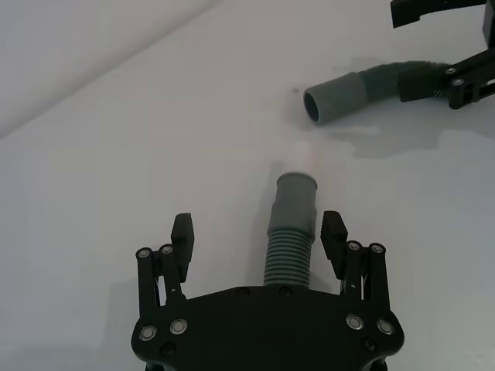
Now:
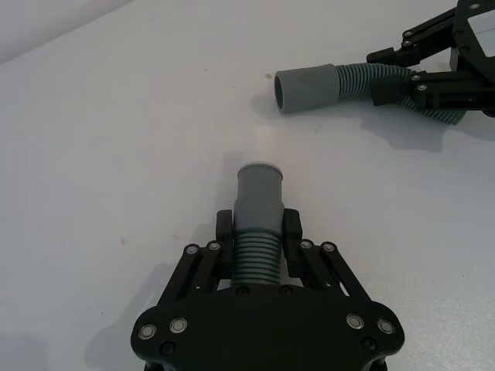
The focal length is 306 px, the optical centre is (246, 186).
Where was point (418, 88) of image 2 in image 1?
moved
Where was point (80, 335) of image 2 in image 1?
hidden
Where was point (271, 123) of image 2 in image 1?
[307, 134]
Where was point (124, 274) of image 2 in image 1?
hidden
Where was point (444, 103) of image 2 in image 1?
moved
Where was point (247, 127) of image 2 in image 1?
[286, 140]
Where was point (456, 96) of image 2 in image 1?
moved
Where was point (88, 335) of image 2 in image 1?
hidden
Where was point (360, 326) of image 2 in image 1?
on the gripper
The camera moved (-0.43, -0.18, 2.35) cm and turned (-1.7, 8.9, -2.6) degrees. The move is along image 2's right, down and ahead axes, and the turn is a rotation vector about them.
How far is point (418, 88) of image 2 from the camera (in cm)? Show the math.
Match in image 1: it moved, so can't triangulate
Depth by eye ≈ 16.3 cm
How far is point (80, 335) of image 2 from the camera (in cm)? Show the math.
Match in image 1: hidden, so can't triangulate
Depth by eye ≈ 10.7 cm
